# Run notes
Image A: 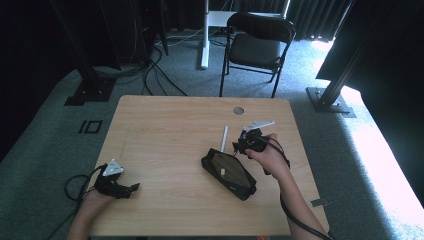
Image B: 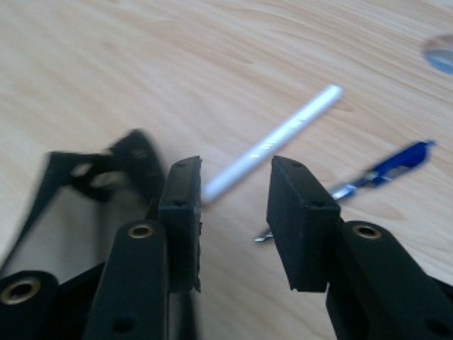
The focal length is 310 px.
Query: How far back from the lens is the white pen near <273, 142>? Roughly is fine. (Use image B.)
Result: The scene depth at the white pen near <273, 142> is 23cm.
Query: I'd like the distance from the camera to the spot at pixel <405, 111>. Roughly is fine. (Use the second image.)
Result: The distance between the lens and the spot at pixel <405, 111> is 26cm.
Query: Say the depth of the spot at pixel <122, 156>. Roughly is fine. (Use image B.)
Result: Relative to the camera, the spot at pixel <122, 156> sits at a depth of 17cm.
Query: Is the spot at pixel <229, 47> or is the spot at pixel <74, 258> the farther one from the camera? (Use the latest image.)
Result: Of the spot at pixel <229, 47> and the spot at pixel <74, 258>, the one with the larger depth is the spot at pixel <229, 47>.
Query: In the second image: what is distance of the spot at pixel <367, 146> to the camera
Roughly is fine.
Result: The estimated depth of the spot at pixel <367, 146> from the camera is 24cm.
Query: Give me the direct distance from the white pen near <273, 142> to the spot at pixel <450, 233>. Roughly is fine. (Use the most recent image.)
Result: The straight-line distance between the white pen near <273, 142> and the spot at pixel <450, 233> is 13cm.
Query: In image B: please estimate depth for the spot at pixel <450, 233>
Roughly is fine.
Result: The camera sees the spot at pixel <450, 233> at a depth of 21cm.
